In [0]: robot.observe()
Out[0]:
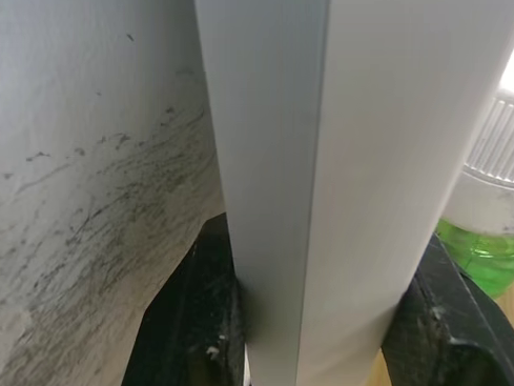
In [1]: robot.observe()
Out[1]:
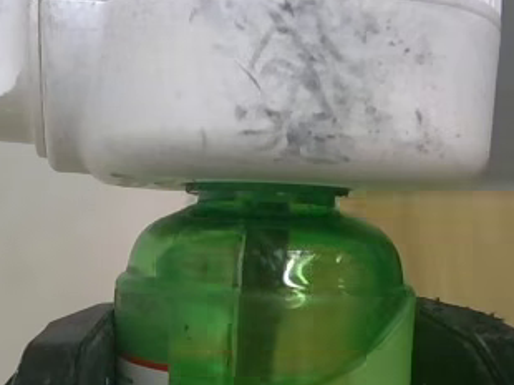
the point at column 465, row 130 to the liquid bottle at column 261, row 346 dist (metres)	0.033
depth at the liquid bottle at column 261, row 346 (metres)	0.077
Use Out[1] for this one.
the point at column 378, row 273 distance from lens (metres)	0.084
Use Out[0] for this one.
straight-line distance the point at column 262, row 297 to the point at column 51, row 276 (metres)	0.037
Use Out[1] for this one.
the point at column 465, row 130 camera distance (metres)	0.072
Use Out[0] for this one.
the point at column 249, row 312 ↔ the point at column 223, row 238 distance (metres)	0.014
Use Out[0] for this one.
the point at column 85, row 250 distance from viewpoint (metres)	0.075
